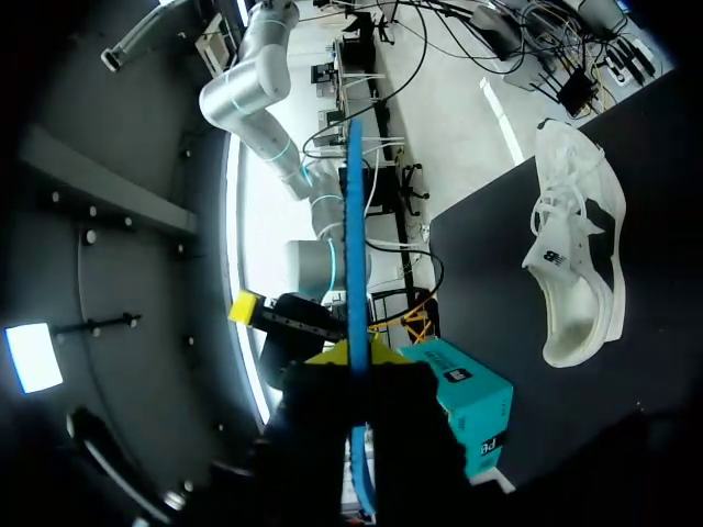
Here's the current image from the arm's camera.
**Compared to the spot at pixel (x=502, y=200), how much farther from the lens is the spot at pixel (x=484, y=132)? Roughly is fine.**
Looks like 0.9 meters.

**Quick sanity check: the spot at pixel (x=282, y=204) more than 2 meters out from the camera? (Y/N)**
Y

**Estimate the distance between the camera and the spot at pixel (x=209, y=291). Roughly is fine.**
Depth: 2.8 meters.

**Estimate how far the spot at pixel (x=196, y=262) lies from the spot at pixel (x=209, y=291) in the physical scene. Roughly is fine.**
Close to 0.5 meters.

